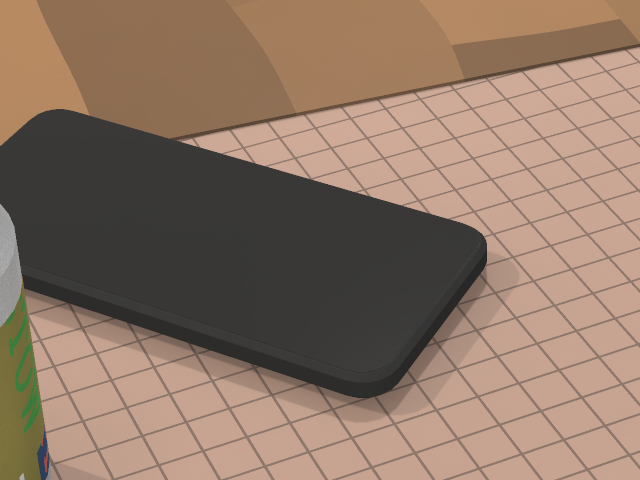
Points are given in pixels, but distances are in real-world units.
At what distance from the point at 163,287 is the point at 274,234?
3.6cm

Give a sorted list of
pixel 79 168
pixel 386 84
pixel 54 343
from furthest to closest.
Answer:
pixel 386 84
pixel 79 168
pixel 54 343

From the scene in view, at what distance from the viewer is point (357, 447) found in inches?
19.89

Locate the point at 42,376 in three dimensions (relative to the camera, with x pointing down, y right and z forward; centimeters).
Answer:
(3.5, -7.1, 53.0)

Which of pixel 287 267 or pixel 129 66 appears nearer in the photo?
pixel 287 267

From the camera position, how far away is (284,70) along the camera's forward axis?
639 mm

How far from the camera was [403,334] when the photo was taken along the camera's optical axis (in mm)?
524

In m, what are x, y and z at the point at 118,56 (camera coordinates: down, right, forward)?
(-0.058, -0.063, 0.649)

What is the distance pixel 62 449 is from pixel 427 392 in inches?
3.63

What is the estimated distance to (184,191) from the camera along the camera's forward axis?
576mm

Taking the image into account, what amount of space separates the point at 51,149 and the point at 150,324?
82mm

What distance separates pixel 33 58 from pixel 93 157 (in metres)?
0.072

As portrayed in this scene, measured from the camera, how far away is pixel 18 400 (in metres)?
0.454

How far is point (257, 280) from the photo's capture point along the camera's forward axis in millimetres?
543

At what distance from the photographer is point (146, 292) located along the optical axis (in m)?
0.541

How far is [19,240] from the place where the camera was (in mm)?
561
